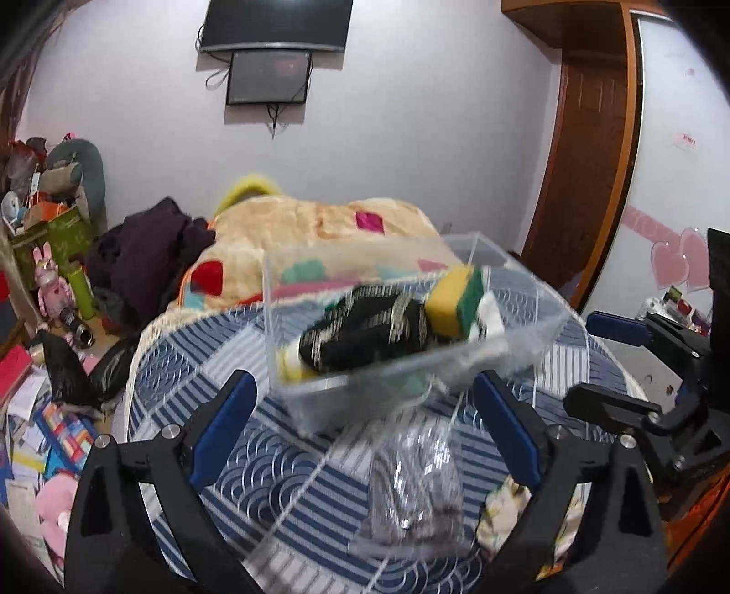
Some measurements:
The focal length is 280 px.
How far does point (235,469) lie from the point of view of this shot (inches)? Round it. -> 6 in or so.
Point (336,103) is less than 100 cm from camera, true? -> Nope.
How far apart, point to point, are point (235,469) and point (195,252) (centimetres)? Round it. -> ~56 cm
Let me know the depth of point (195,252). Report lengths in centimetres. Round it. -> About 57 cm.
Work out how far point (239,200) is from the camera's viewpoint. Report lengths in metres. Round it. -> That's 1.34 m.
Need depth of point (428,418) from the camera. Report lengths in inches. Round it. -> It's roughly 8 in from the lens.
